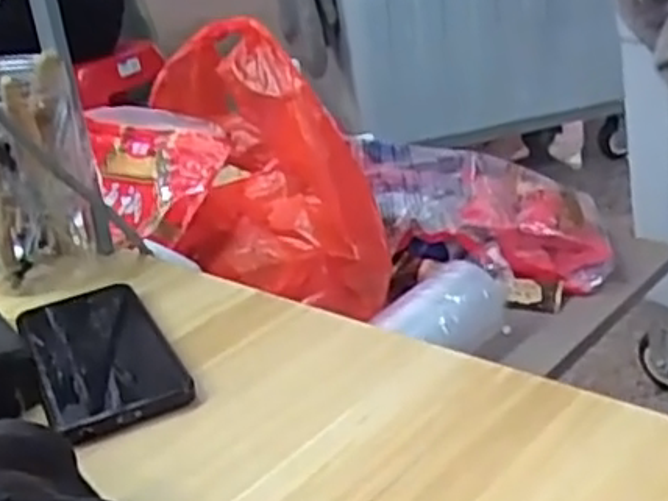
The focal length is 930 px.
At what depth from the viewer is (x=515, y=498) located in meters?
0.40

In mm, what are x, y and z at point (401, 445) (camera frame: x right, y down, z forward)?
(32, 92, 438)

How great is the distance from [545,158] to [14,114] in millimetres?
2316

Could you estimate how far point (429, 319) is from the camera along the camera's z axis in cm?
78.7

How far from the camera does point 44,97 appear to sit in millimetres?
603

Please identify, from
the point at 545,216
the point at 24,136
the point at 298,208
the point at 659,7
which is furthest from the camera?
the point at 659,7

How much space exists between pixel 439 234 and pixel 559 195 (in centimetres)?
14.0

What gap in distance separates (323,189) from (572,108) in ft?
5.60

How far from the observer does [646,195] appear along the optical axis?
1.50 metres

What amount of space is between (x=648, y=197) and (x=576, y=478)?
118.0cm

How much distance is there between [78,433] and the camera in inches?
18.53

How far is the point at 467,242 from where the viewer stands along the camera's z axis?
0.89 m

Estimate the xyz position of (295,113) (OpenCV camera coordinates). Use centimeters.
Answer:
(-3.3, -12.0, 80.8)

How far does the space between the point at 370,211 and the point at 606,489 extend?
0.46 meters

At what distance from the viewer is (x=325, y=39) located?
2074 millimetres

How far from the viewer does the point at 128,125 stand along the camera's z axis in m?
0.86

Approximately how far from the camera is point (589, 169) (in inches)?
98.58

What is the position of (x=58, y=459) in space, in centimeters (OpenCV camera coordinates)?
(-11.9, 9.1, 39.8)

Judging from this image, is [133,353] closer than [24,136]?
No

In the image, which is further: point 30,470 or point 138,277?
point 138,277

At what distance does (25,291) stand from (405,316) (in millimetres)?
311

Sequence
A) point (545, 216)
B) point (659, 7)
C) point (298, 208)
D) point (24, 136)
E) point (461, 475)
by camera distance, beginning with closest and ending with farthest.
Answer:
point (461, 475), point (24, 136), point (298, 208), point (545, 216), point (659, 7)

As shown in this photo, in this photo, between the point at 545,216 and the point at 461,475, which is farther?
the point at 545,216
